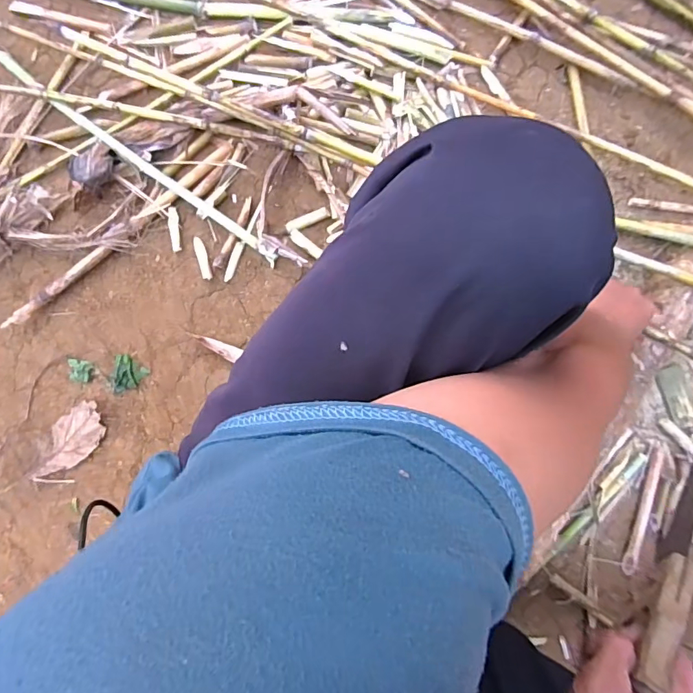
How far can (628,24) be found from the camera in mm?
614

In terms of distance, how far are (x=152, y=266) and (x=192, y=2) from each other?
0.416 m

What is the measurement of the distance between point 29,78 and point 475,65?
0.703 meters

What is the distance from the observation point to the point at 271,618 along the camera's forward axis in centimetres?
10.0

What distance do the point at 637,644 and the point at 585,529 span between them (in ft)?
1.026

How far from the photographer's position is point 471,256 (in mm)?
186

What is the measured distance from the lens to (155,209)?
679 millimetres

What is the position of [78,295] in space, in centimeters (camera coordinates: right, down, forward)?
(-42.1, -8.5, 71.5)

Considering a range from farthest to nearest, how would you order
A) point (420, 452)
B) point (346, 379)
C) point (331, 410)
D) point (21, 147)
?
point (21, 147), point (346, 379), point (331, 410), point (420, 452)

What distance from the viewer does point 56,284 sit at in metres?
0.700

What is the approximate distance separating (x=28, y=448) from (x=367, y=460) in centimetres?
78.3

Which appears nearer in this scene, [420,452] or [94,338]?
[420,452]

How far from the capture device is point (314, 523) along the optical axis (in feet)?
0.395

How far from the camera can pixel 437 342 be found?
0.677ft

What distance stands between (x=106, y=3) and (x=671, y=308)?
945mm

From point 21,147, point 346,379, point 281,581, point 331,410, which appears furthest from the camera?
point 21,147

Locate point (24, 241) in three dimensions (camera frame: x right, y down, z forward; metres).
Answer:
(-0.498, -0.166, 0.690)

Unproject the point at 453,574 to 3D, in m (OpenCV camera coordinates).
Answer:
(0.027, 0.056, 0.128)

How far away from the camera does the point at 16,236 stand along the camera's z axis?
682 mm

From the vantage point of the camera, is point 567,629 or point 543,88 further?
point 567,629

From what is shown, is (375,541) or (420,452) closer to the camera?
(375,541)

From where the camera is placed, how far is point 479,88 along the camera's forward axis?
2.134 ft

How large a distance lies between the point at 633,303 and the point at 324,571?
1.768 feet
